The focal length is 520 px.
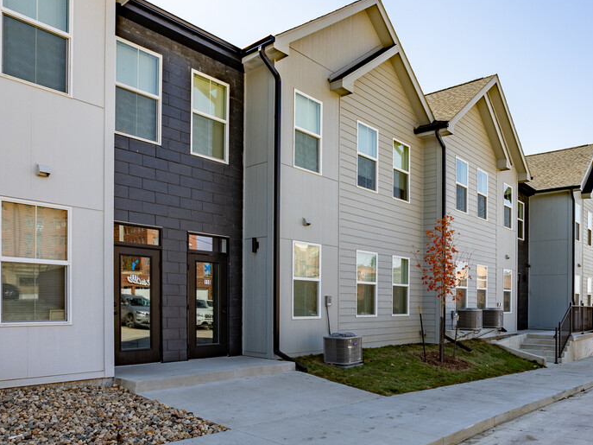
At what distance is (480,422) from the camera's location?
7.28 metres

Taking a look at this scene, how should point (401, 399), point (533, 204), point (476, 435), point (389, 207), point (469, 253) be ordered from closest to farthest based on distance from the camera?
point (476, 435) → point (401, 399) → point (389, 207) → point (469, 253) → point (533, 204)

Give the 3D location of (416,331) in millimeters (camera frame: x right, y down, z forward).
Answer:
(3428, 3096, 14662)

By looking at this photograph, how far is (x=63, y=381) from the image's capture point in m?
7.51

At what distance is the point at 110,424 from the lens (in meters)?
6.29

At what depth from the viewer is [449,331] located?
50.5 feet

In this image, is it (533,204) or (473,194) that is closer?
(473,194)

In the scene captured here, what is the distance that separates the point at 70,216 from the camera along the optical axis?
306 inches

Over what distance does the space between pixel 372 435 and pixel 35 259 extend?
5.06 metres

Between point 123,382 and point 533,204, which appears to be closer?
point 123,382

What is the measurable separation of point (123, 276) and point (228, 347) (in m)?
2.69

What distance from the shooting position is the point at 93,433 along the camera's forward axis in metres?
6.00

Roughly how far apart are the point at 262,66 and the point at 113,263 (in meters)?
5.20

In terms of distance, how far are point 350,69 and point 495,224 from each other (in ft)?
30.6

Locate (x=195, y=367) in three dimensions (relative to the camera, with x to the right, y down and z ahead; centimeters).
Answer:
(-171, 248, 912)

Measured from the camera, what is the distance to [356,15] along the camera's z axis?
13.3 m

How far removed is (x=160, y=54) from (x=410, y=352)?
8823 mm

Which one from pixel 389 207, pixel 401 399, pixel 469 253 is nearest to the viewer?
pixel 401 399

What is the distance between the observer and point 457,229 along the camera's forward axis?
53.2 feet

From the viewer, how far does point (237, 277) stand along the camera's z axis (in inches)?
433

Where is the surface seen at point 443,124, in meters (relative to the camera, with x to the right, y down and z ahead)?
(4.24, -2.81, 14.87)

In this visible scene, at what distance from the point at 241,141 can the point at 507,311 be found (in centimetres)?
1316

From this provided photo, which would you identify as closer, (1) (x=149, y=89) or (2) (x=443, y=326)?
(1) (x=149, y=89)
